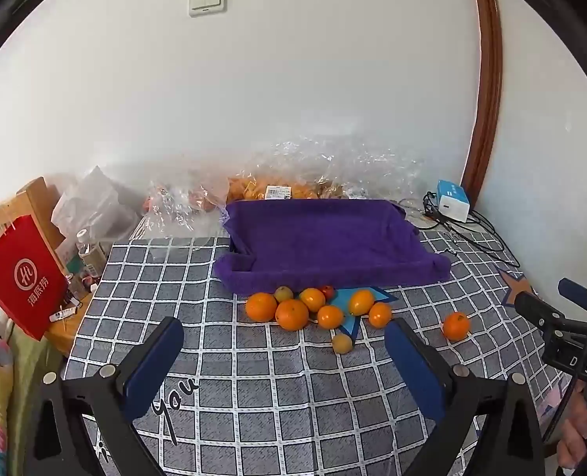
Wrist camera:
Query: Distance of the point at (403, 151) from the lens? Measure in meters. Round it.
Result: 0.61
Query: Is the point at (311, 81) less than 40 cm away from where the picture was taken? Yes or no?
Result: No
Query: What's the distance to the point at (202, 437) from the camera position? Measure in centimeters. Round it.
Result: 17
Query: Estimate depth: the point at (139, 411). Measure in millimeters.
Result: 52
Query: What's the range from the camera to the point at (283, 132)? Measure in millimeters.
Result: 563
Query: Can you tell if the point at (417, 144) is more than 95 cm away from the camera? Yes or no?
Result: No
